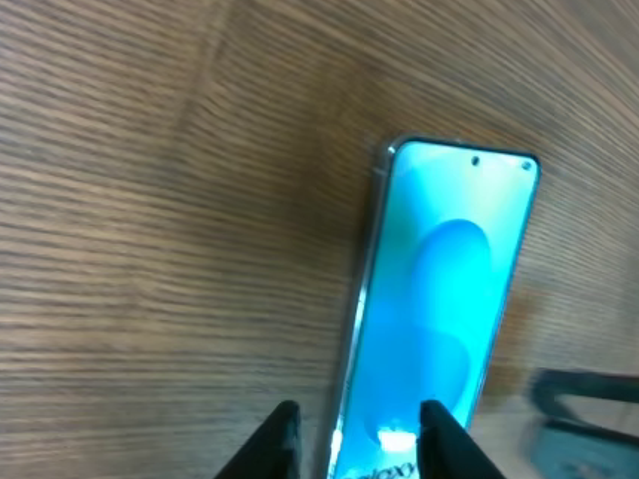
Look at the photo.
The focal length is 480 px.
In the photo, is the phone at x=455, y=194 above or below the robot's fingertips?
above
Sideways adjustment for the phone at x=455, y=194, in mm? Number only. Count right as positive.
31
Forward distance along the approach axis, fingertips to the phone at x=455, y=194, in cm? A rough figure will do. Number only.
8
